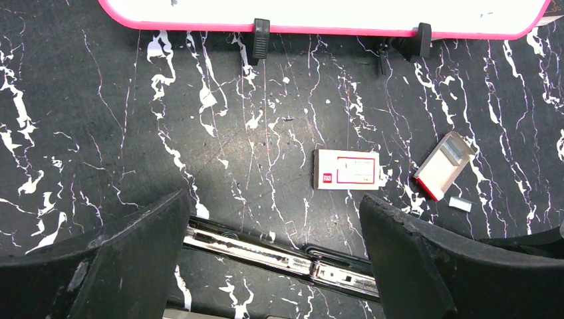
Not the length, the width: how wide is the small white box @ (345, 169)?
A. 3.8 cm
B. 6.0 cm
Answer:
A.
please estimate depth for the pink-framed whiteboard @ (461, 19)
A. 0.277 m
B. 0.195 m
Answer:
A.
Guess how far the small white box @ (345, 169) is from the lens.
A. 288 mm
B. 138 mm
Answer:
A.
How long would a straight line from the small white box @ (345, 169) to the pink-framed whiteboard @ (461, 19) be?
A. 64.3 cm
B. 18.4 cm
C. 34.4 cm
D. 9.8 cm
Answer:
B.
